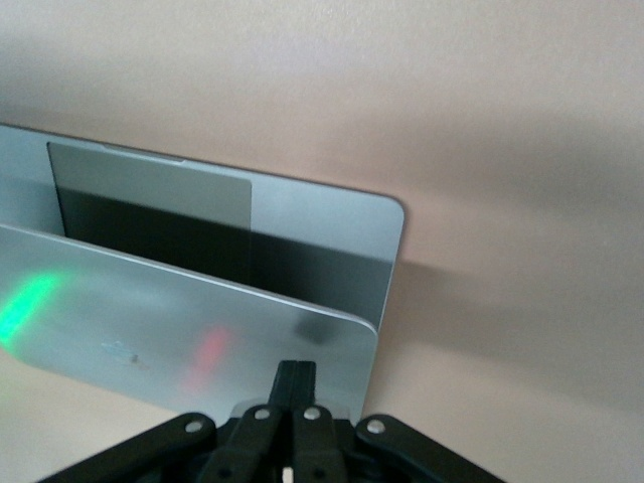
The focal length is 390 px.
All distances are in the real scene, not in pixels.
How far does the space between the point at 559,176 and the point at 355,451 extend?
0.152m

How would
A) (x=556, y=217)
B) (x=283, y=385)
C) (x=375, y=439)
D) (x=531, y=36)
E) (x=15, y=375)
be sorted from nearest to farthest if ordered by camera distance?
(x=375, y=439) → (x=283, y=385) → (x=531, y=36) → (x=556, y=217) → (x=15, y=375)

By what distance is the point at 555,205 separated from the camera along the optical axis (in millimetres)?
185

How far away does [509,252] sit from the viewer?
0.656 ft

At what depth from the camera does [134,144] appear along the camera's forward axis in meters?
0.228

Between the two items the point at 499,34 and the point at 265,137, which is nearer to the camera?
the point at 499,34

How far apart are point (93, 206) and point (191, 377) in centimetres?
12.6

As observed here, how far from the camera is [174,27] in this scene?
0.194 m

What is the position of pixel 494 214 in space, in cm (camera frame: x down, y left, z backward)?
(-1.4, -8.5, -19.4)

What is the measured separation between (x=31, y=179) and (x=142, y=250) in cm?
8.6

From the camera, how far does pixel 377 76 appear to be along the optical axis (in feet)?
0.594

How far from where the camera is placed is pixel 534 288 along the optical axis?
204 mm

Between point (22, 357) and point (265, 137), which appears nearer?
point (265, 137)

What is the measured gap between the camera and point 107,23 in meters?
0.202

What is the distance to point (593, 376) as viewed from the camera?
218 millimetres

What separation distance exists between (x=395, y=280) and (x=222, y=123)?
0.129 metres

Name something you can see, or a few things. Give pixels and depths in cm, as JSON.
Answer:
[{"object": "trackpad", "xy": [152, 201], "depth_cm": 23.4}]

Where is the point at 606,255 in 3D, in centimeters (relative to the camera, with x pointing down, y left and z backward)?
(0.6, -13.8, -18.9)
